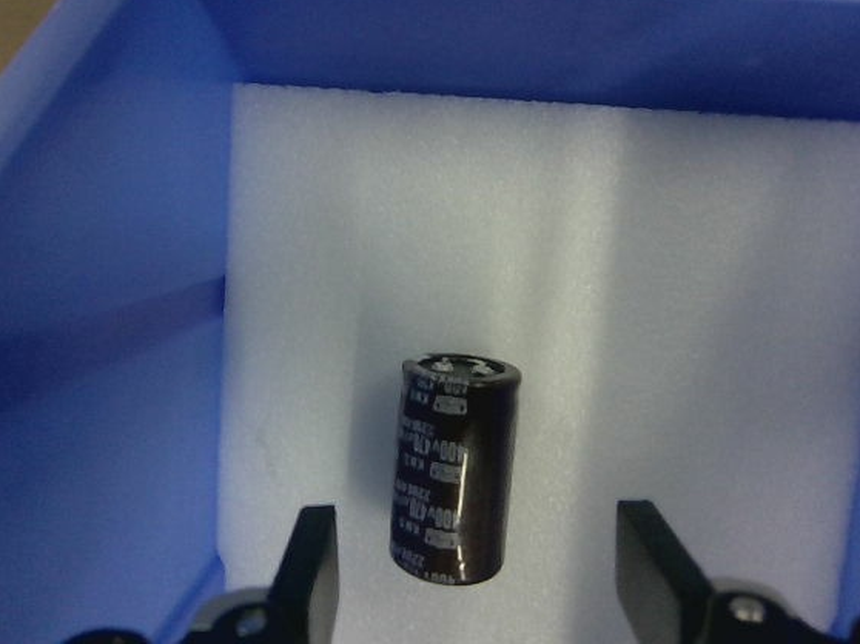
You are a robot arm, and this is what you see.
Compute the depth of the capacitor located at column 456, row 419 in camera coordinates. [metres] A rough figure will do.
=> Approximately 0.18 metres.
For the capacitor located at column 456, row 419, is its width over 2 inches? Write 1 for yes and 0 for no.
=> 0
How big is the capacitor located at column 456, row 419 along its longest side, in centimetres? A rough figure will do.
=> Around 6 centimetres, longest side.
